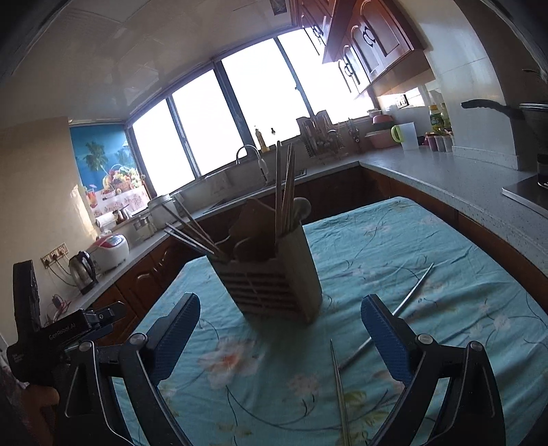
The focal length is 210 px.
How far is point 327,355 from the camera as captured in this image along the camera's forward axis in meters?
0.23

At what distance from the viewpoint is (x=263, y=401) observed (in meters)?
0.19

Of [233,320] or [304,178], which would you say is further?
[304,178]

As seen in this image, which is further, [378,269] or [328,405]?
[378,269]

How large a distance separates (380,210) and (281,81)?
180.6 centimetres

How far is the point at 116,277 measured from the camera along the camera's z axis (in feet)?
3.00

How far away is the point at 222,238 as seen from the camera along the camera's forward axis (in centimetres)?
149.8

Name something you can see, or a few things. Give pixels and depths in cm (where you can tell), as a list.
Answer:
- dish rack (319,137): 147.1 cm
- pan (524,113)

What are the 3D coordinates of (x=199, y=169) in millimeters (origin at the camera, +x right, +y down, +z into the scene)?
(-850, -706, 2082)

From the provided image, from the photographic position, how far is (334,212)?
4.320 ft

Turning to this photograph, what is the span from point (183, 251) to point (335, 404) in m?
1.62

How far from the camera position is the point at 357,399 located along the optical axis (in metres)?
0.16

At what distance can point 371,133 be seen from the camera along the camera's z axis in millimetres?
1385

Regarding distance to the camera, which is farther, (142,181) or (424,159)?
(142,181)

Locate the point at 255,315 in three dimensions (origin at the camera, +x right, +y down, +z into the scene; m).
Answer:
(-0.040, 0.139, 0.351)

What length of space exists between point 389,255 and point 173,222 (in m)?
1.90

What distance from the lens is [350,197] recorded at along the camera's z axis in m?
1.26

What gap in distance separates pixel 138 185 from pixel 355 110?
2441 millimetres
